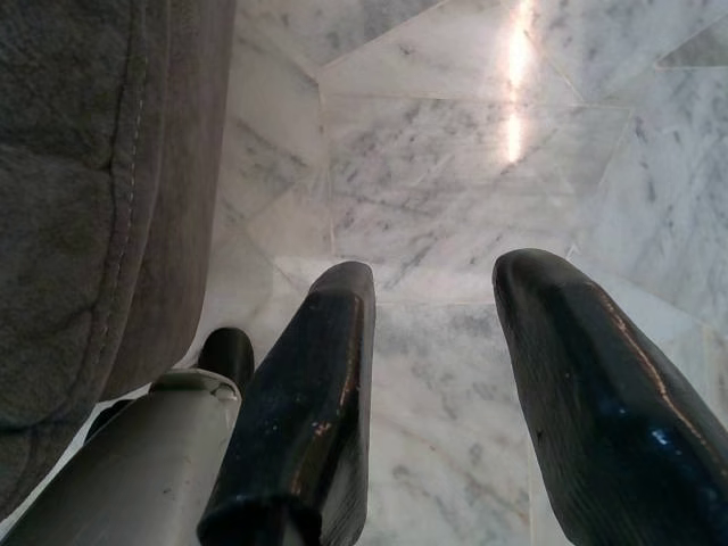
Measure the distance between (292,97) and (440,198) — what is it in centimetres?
26.9

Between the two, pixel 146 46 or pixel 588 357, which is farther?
pixel 146 46

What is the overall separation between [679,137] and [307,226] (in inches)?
26.15

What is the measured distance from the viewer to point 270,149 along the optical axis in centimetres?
67.1

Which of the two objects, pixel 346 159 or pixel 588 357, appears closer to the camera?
pixel 588 357

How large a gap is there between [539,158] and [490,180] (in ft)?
0.312

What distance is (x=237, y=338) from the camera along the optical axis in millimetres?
626

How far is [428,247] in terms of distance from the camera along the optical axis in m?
0.698

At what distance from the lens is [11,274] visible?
110 mm

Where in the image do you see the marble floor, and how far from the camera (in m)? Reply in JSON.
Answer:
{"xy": [454, 147], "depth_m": 0.717}

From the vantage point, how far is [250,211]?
66.0cm

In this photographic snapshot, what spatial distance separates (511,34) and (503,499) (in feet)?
2.406

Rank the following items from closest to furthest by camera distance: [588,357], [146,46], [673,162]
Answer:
[588,357]
[146,46]
[673,162]

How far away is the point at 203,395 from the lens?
0.905 ft

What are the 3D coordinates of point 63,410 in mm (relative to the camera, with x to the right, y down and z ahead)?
(-84, 39, 126)

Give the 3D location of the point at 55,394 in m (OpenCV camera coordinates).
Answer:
(-0.083, 0.033, 0.121)

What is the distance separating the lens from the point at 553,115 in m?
0.752

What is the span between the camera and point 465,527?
681 millimetres
